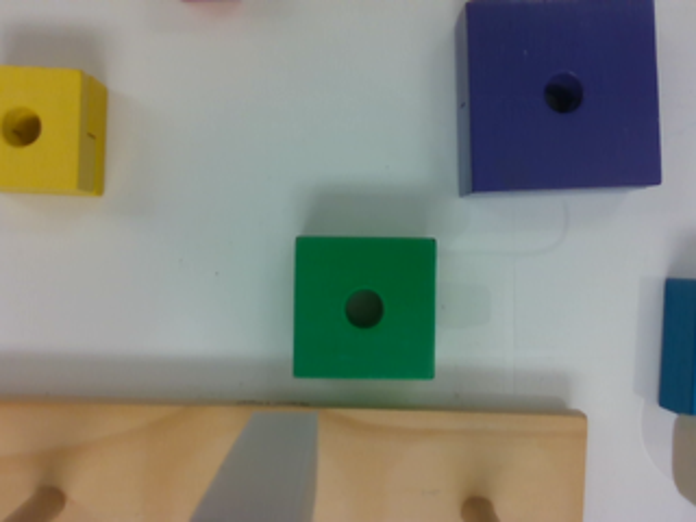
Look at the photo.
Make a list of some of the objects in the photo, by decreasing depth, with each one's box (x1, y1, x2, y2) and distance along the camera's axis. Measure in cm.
1. green block: [294, 237, 437, 378], 28.7 cm
2. blue block: [457, 0, 661, 194], 28.5 cm
3. wooden peg board: [0, 405, 587, 522], 28.3 cm
4. yellow block: [0, 65, 107, 196], 27.0 cm

